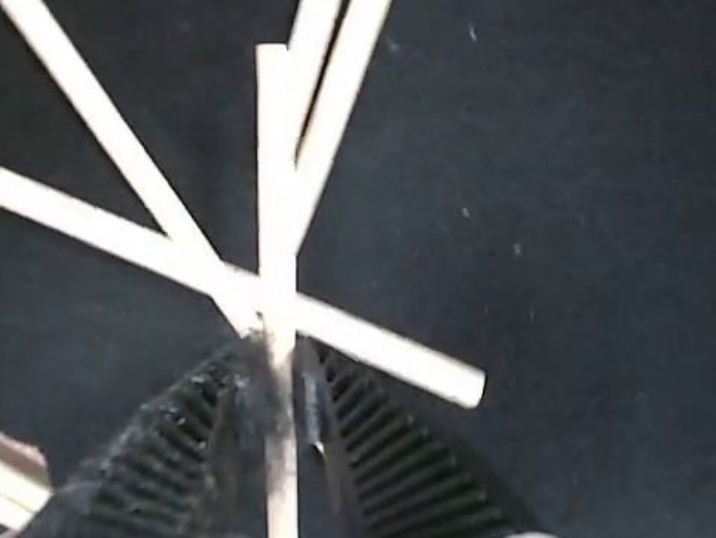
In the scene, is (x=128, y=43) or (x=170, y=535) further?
(x=128, y=43)

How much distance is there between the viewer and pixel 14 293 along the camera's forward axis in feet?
0.445

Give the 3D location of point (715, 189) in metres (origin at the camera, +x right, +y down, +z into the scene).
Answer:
(0.077, -0.017, 0.150)

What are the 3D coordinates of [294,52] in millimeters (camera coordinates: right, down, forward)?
(-12, -40, 126)

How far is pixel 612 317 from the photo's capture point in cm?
15.8

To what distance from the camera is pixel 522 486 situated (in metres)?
0.173

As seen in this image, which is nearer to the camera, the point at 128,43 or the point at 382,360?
the point at 128,43

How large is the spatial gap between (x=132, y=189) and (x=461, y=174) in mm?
66

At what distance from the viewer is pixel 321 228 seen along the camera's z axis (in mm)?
140

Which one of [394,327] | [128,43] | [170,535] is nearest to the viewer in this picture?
[170,535]

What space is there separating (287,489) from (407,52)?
9.1cm

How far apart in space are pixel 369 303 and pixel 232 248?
3.2 centimetres

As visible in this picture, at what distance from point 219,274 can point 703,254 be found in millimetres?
107

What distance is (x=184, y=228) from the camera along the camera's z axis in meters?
0.135

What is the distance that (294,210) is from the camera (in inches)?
5.38

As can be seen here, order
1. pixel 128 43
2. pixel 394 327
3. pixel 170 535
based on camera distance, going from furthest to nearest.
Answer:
pixel 394 327 > pixel 128 43 > pixel 170 535

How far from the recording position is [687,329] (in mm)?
162

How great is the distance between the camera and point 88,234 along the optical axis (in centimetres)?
13.3

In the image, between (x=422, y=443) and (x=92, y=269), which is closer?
(x=422, y=443)

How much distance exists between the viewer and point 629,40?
13.5 centimetres

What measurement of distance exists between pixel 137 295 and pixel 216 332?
18 millimetres

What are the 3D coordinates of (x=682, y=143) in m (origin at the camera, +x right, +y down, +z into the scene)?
(0.067, -0.026, 0.145)
